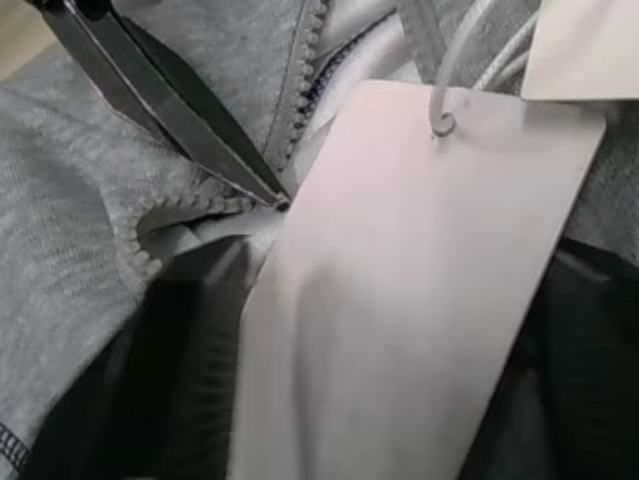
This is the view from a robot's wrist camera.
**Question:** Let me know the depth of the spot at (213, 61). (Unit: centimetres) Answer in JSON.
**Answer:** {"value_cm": 15.5}

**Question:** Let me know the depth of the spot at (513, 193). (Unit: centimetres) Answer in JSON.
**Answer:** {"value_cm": 9.5}

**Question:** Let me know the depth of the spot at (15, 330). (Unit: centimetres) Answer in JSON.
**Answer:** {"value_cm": 13.8}

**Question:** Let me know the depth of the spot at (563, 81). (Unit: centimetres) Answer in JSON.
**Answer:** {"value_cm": 9.0}

